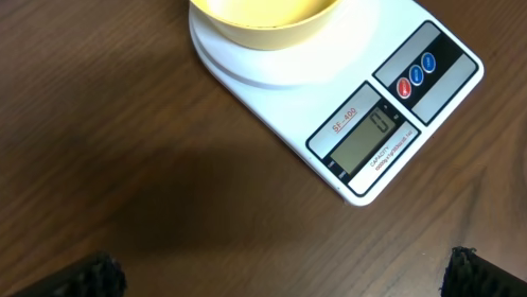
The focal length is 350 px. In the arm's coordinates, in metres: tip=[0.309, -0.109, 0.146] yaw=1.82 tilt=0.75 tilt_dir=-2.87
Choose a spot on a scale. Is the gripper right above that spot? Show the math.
Scale: at (354, 92)
Going straight down, the gripper lands at: (288, 262)
Gap right in the image ≈ 0.048 m
Gap up in the image ≈ 0.119 m
Image right, in the arm's axes = (cos(yaw), sin(yaw)) = (cos(1.82), sin(1.82)) = (-0.247, 0.969)
Image up, in the arm's axes = (-sin(yaw), cos(yaw)) = (-0.969, -0.247)
Move = gap right × image right + gap up × image up = 0.048 × (-0.247, 0.969) + 0.119 × (-0.969, -0.247) = (-0.127, 0.017) m
New position = tip + move = (0.309, -0.109) + (-0.127, 0.017) = (0.182, -0.092) m
Length of the move = √((-0.127)² + 0.017²) = 0.128 m
Lined up (within 0.02 m)? 0.128 ≥ 0.02, so no
